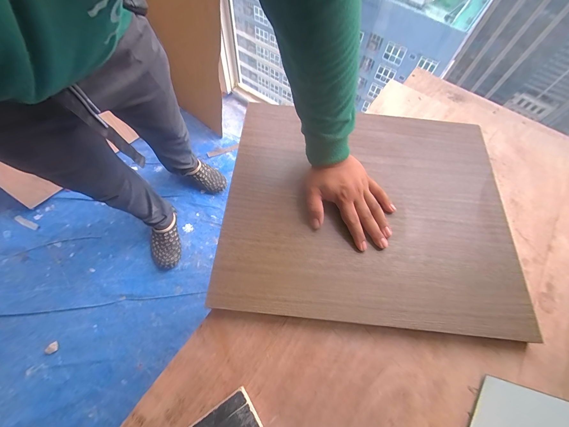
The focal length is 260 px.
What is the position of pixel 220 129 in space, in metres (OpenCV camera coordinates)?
(-0.320, -0.416, 1.269)

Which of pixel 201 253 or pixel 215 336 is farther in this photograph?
pixel 201 253

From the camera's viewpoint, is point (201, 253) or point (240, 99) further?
point (240, 99)

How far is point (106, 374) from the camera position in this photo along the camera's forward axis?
845 mm

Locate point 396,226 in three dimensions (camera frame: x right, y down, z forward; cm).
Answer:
(18.3, 2.1, 41.8)

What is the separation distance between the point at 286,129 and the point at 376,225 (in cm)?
25.4

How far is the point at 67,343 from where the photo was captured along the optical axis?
87.7 centimetres

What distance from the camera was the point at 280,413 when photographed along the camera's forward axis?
0.325m

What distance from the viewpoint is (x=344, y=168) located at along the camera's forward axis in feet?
1.328

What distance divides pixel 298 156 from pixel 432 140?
26.3 centimetres

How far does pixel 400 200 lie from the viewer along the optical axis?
0.438m

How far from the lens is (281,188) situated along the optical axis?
44.0 cm

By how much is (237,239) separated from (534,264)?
484 millimetres

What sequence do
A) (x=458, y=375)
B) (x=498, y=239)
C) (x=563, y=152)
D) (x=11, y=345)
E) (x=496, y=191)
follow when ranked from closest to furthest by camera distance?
1. (x=458, y=375)
2. (x=498, y=239)
3. (x=496, y=191)
4. (x=563, y=152)
5. (x=11, y=345)

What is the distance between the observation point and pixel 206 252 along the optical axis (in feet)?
3.387

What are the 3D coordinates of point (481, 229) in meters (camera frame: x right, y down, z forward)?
(0.322, 0.026, 0.417)

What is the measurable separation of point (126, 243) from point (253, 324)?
2.937 feet

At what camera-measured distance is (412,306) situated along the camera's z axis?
1.200 feet

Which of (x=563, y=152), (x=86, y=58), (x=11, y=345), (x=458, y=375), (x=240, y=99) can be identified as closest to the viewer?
(x=86, y=58)

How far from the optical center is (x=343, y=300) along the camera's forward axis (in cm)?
36.3

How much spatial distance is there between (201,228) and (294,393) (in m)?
0.849

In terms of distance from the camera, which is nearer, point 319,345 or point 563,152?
point 319,345

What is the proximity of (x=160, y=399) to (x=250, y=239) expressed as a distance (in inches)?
9.18
